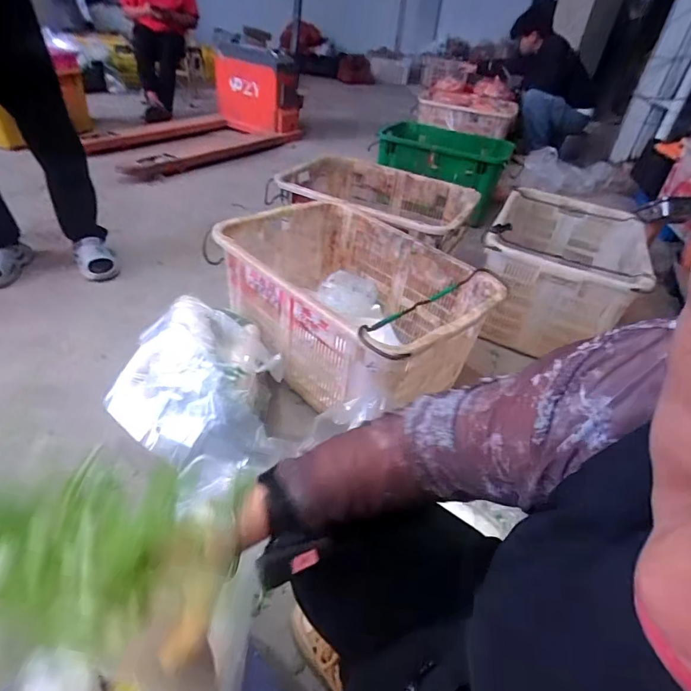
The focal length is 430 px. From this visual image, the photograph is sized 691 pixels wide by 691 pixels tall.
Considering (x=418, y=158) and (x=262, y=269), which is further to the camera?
(x=418, y=158)

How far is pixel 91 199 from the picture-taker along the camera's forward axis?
1.418 metres

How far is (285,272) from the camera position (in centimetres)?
143.9

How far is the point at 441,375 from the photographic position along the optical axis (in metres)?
1.076

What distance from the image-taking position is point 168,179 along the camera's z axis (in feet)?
6.708

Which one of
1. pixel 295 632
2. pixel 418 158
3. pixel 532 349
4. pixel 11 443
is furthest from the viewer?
pixel 418 158

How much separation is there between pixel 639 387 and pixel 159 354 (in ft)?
2.815

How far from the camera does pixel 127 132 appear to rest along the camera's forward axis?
244.2cm

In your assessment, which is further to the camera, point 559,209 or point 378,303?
point 559,209

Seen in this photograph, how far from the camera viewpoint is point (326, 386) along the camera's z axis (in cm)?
106.1

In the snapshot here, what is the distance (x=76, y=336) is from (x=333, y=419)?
3.063ft

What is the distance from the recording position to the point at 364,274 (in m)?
1.403

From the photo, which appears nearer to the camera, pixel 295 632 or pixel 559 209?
pixel 295 632

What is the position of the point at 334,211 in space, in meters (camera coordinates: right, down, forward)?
(-0.035, -0.423, 1.358)

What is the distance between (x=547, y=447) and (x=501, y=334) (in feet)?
3.861

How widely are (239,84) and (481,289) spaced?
6.482 feet

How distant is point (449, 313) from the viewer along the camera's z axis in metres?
1.210

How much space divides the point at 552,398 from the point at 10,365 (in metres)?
1.327

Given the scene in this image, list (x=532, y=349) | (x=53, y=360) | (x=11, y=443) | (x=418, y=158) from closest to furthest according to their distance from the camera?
(x=11, y=443) → (x=53, y=360) → (x=532, y=349) → (x=418, y=158)

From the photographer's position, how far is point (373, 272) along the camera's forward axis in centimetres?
137.5

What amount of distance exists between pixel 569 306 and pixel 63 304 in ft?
4.979

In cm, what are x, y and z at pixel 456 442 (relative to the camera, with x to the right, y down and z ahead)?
(9.4, 8.2, 36.4)

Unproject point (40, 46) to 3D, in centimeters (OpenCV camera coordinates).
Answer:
(-74.9, -73.6, 105.7)
